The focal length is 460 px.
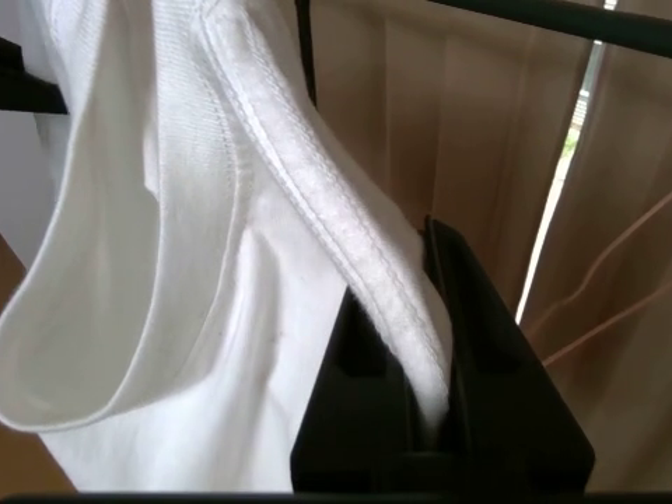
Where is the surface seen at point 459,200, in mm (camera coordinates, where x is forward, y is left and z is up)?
(939, -265, 109)

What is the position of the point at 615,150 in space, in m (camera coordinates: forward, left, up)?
(0.608, -0.401, 0.146)

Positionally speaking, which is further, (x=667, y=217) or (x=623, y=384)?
(x=623, y=384)

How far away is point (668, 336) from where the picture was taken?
0.672 m

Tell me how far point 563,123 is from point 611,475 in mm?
797

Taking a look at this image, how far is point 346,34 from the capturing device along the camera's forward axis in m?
1.000

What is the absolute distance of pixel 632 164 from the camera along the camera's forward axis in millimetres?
612

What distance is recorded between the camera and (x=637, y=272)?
2.213ft

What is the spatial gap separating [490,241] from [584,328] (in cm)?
25.2

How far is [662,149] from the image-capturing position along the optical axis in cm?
57.7

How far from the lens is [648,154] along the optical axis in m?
0.594

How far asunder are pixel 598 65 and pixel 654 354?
19.08 inches

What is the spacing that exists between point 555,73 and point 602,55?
0.282 ft

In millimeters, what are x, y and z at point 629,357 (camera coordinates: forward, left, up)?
(738, -513, -185)

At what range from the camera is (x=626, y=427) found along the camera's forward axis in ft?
2.771

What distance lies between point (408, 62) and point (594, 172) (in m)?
0.423

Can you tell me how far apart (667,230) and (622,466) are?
0.609m

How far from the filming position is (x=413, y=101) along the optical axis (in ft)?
2.998

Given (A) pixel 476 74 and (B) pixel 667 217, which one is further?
(A) pixel 476 74

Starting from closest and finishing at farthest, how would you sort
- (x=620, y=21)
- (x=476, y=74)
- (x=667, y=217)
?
1. (x=620, y=21)
2. (x=667, y=217)
3. (x=476, y=74)

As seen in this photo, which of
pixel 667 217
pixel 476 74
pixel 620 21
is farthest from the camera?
pixel 476 74

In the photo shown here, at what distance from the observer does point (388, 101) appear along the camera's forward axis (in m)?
0.976
